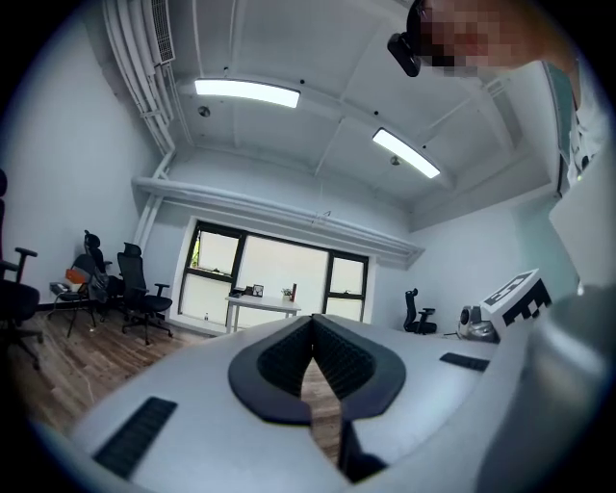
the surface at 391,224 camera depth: 10 ft
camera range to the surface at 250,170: 7 ft
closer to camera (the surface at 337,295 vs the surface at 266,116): the surface at 266,116
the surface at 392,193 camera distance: 10 ft
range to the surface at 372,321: 8 ft
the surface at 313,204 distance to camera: 8 ft
